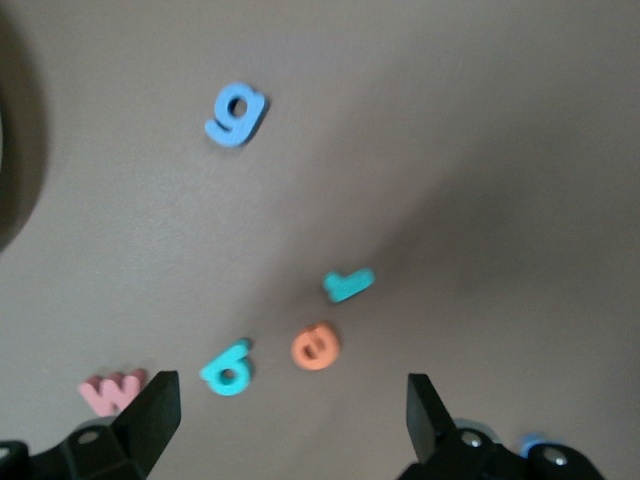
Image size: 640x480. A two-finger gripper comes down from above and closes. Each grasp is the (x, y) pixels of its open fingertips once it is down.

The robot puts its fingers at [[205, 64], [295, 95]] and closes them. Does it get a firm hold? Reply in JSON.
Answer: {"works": false, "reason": "slips"}

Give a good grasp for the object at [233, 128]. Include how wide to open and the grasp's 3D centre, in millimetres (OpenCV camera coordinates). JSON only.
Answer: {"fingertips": [[199, 95], [273, 139]], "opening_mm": 46, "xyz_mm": [-47, -68, 212]}

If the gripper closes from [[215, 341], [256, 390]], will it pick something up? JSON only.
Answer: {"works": true}

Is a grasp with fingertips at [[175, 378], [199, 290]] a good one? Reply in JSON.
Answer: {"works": false, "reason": "misses"}

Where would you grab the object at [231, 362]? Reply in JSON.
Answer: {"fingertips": [[208, 338], [259, 395]]}

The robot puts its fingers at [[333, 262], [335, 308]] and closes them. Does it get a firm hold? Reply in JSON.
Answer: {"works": true}

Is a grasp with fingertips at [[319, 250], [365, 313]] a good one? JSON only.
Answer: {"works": true}

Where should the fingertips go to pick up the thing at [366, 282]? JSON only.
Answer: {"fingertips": [[299, 294], [400, 268]]}

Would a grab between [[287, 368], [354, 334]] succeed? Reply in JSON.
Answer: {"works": true}

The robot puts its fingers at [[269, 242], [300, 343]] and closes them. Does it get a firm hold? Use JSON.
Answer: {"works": false, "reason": "finger_hits_object"}

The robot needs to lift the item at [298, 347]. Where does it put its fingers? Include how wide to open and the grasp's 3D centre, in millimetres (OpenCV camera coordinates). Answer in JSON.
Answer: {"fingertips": [[275, 343], [354, 345]], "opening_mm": 47, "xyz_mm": [-4, 62, 232]}

